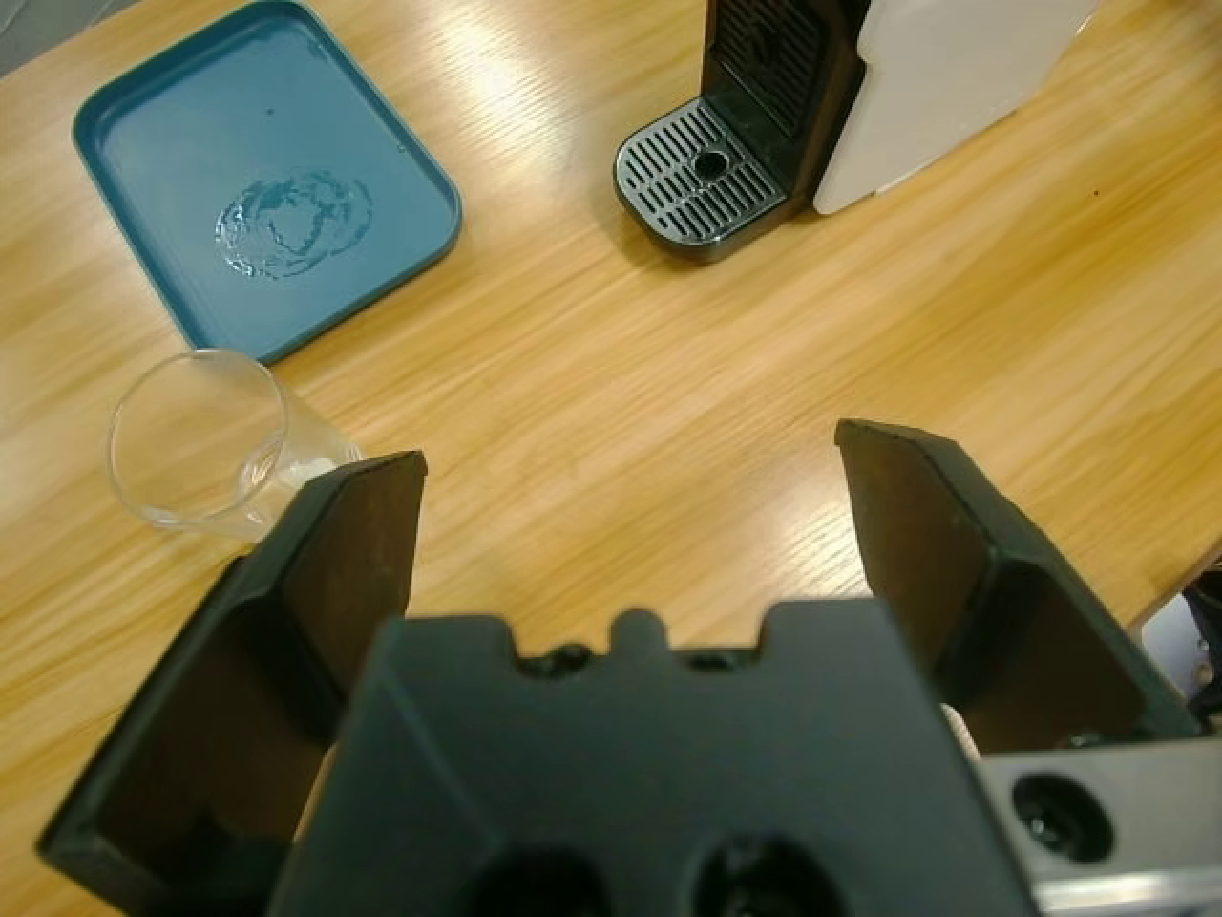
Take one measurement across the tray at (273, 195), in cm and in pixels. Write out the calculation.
True size ≈ 17.2 cm
Edges: (135, 255), (386, 104)
Size in pixels = √((386 − 135)² + (255 − 104)²) = 293 px
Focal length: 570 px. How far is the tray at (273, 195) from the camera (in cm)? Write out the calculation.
Depth = focal length × true size / size in pixels = 570 × 17.2 / 293 = 33.5 cm
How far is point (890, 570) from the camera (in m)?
0.101
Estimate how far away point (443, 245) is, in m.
0.324
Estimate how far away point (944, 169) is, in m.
0.348
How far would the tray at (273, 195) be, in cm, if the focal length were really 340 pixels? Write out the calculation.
Depth = focal length × true size / size in pixels = 340 × 17.2 / 293 = 20.0 cm
